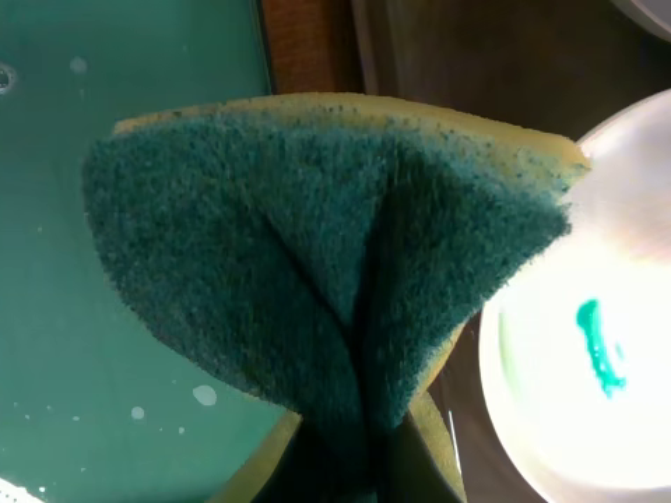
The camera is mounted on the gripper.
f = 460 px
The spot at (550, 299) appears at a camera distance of 18.5 cm.
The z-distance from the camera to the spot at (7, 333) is 19.0 cm.
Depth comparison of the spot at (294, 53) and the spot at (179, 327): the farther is the spot at (294, 53).
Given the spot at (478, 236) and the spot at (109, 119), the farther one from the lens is the spot at (109, 119).
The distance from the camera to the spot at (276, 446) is 7.0 cm.
